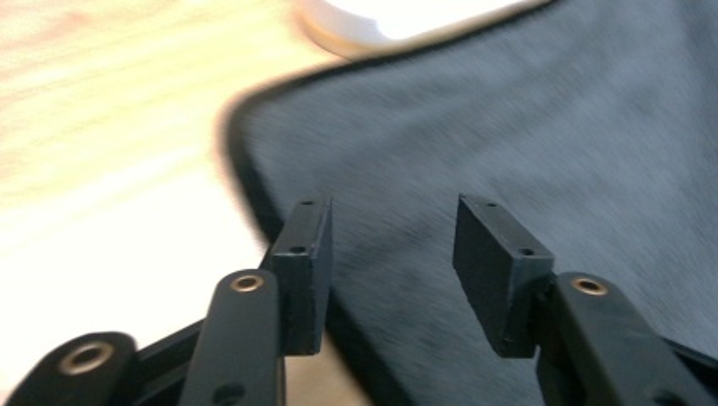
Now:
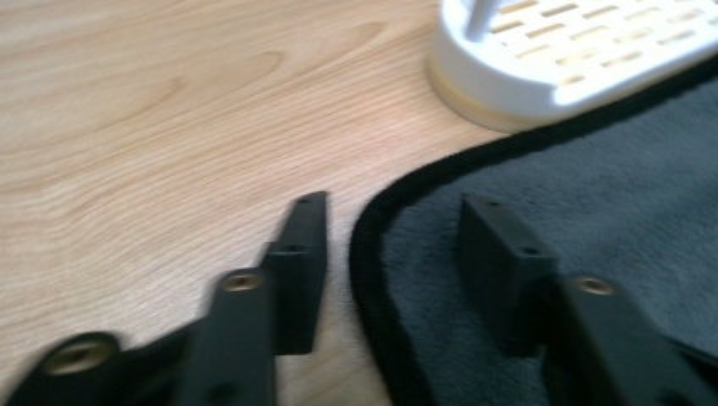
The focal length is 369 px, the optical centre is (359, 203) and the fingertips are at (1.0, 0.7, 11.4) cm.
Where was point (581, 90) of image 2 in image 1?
[411, 30]
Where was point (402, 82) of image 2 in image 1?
[277, 22]
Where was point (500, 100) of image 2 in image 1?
[346, 32]
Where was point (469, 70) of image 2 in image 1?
[328, 12]
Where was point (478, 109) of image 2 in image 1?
[333, 40]
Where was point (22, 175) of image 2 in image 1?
out of view
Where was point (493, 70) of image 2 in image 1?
[345, 12]
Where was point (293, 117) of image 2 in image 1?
[183, 45]
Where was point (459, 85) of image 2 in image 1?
[317, 21]
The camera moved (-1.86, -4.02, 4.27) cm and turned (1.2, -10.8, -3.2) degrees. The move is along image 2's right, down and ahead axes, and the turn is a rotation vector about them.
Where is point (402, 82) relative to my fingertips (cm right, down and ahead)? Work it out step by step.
In image 1: (277, 22)
Lens distortion: small
Corrected for the turn = (277, 22) rotated by (-1.2, 10.8, 3.2) degrees = (358, 33)
Shift in y = 33 − 82 = -49 px
Pixels from centre = 33 − 203 = -170 px
Depth = (focal length × move down − pixels from centre × move ahead) / shift = (369 × (-4.02) − (-170) × 4.27) / (-49) = (-1483.38 − (-725.9)) / (-49) = -757.48 / (-49) = 15.5 cm
Right of the camera = (x − centre x) × depth / focal length = (402 − 359) × 15.5 / 369 = 1.8 cm
Down from the camera = (y − centre y) × depth / focal length = (82 − 203) × 15.5 / 369 = -5.1 cm
Offset = (right, down, depth) − fingertips = (1.8, -5.1, 15.5) − (1.0, 0.7, 11.4) = (0.8, -5.8, 4.1) cm
Between the fingers? no
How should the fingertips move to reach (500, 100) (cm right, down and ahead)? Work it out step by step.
In image 1: (346, 32)
Lens distortion: small
Corrected for the turn = (346, 32) rotated by (-1.2, 10.8, 3.2) degrees = (425, 41)
Shift in x = 425 − 500 = -75 px
Pixels from centre = 425 − 359 = 66 px
Depth = (focal length × move right − pixels from centre × move ahead) / shift = (369 × (-1.86) − 66 × 4.27) / (-75) = (-686.34 − 281.82) / (-75) = -968.16 / (-75) = 12.9 cm
Right of the camera = (x − centre x) × depth / focal length = (500 − 359) × 12.9 / 369 = 4.9 cm
Down from the camera = (y − centre y) × depth / focal length = (100 − 203) × 12.9 / 369 = -3.6 cm
Offset = (right, down, depth) − fingertips = (4.9, -3.6, 12.9) − (1.0, 0.7, 11.4) = (3.9, -4.3, 1.5) cm
Between the fingers? no
